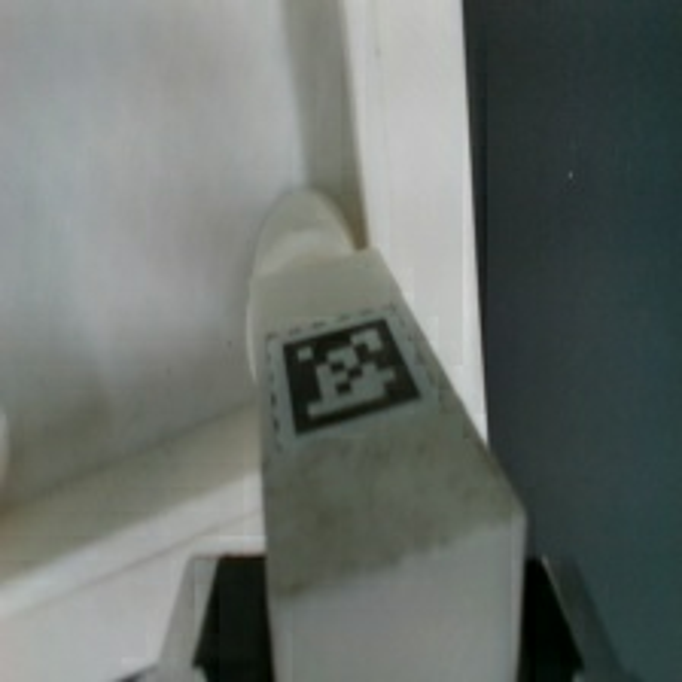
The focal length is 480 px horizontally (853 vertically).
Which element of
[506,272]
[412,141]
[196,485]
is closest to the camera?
[412,141]

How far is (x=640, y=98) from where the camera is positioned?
0.152 metres

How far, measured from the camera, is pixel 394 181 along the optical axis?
12.1 centimetres

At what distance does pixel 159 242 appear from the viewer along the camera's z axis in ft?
0.469

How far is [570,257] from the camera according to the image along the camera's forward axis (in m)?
0.161

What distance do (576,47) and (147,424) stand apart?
149 mm

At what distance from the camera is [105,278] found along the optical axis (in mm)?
144

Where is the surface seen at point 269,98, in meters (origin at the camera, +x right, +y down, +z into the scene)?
(-0.022, -0.038, 0.138)

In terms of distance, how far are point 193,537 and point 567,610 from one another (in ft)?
0.325

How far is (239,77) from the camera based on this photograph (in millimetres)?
136

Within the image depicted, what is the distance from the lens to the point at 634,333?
0.170 meters

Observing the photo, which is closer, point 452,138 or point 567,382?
point 452,138

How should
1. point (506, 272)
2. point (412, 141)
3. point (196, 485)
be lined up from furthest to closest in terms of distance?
point (506, 272) > point (196, 485) > point (412, 141)

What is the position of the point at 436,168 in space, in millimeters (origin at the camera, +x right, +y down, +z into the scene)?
(23, -24, 122)

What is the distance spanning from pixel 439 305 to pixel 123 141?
9.2 cm

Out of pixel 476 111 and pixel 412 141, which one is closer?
pixel 412 141

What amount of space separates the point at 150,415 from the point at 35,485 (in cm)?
4.0

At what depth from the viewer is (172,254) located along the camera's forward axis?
14.4cm

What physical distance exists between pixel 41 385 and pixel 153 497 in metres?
0.042

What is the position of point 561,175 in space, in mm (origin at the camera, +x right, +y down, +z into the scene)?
(69, -29, 155)

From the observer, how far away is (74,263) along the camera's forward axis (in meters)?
0.142

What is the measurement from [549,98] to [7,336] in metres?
0.170

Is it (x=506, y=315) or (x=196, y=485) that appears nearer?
(x=196, y=485)
